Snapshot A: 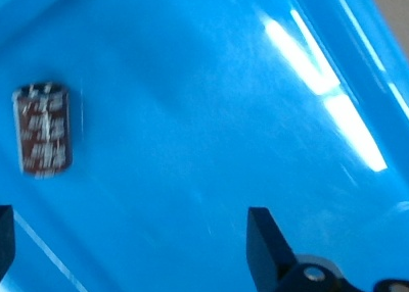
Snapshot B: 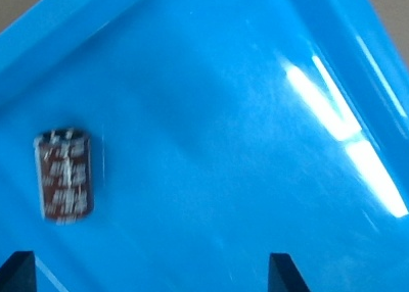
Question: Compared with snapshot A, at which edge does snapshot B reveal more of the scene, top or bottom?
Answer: top

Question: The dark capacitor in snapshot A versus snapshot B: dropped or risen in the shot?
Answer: risen

